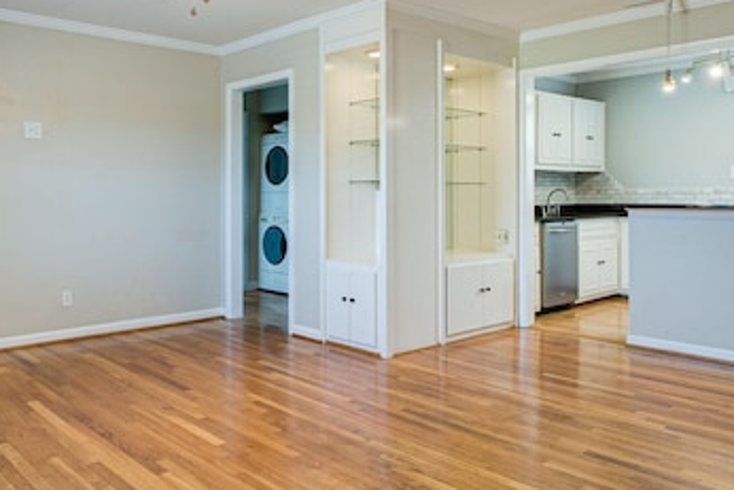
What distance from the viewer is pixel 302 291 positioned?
5.24 m

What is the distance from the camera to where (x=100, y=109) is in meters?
5.00

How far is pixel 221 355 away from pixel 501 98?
10.4ft

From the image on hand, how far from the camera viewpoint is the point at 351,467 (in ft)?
9.29

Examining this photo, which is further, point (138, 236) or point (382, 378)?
point (138, 236)

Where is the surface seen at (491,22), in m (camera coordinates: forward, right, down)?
(5.22, 0.99, -1.81)

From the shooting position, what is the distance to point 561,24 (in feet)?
17.4

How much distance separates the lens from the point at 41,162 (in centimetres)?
467

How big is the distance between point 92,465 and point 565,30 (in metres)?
4.67

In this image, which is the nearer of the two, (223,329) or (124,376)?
(124,376)

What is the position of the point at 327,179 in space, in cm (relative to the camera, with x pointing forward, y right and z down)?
(500, -32, -52)

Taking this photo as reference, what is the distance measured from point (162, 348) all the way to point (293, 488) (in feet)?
8.18

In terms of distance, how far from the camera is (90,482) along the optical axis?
2.59 m

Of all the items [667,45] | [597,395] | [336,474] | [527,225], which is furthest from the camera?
[527,225]

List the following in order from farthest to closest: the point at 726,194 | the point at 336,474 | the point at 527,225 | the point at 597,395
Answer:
the point at 726,194, the point at 527,225, the point at 597,395, the point at 336,474

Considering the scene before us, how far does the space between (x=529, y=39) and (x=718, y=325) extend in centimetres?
263

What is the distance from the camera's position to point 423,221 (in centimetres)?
487

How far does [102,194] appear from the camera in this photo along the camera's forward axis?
5.06 m

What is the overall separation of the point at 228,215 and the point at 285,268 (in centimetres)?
159

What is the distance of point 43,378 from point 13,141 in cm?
181

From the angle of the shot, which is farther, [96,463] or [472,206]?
[472,206]

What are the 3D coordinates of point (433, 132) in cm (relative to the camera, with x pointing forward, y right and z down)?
(493, 49, -86)

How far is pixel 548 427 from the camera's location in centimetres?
338
